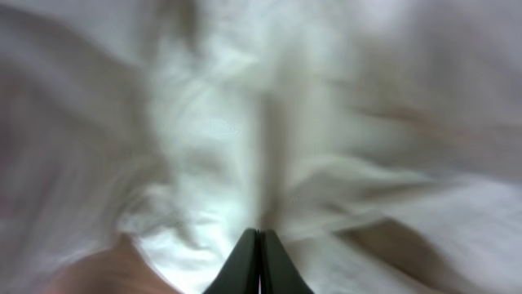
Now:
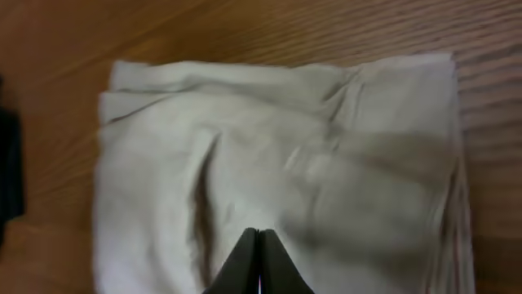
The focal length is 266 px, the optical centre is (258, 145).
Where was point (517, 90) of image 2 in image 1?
out of view
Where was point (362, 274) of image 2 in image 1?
out of view
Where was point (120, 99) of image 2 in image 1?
out of view
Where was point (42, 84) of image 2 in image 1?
out of view
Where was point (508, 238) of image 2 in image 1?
out of view
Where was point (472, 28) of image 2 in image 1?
out of view
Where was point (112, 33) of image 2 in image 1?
out of view
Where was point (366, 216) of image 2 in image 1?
out of view
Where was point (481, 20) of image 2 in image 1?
out of view
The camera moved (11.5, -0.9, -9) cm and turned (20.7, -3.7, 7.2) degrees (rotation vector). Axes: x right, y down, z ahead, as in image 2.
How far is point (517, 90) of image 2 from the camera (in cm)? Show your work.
Same point in image 1: out of view, so can't triangulate
Estimated depth ≈ 13.2 cm
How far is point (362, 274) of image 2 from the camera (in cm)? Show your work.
Same point in image 1: out of view, so can't triangulate
Estimated depth ≈ 15.9 cm
